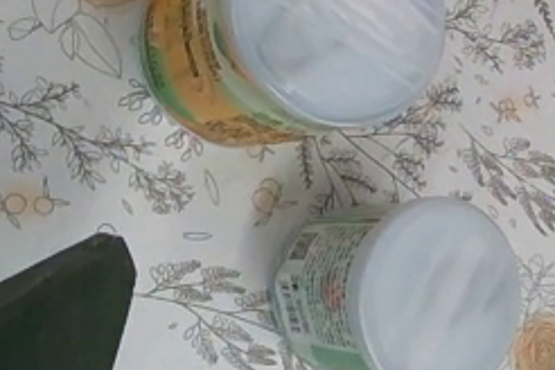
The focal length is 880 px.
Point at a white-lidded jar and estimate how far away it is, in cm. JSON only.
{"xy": [386, 294], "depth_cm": 28.4}
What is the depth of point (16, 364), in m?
0.110
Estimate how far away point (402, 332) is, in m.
0.286
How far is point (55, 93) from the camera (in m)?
0.295
